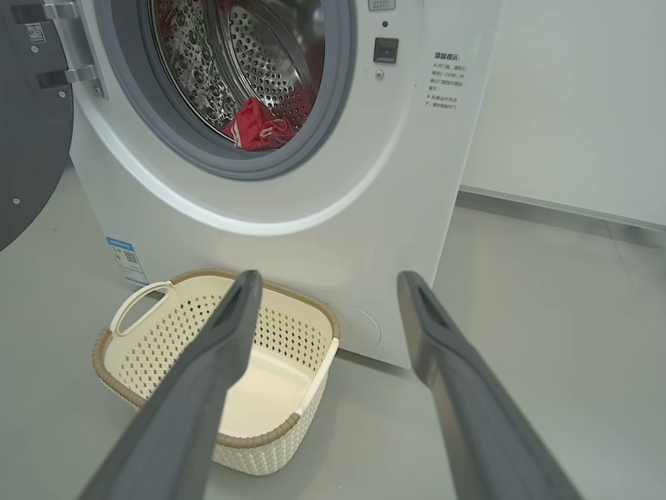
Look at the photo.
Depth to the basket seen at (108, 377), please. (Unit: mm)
341 mm
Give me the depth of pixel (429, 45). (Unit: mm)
303 mm
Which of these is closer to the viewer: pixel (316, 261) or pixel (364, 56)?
Pixel (364, 56)
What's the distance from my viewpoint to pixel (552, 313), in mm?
676 mm
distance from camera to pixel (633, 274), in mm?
787 mm
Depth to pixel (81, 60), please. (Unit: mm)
422 mm
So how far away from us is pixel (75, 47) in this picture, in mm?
414 mm
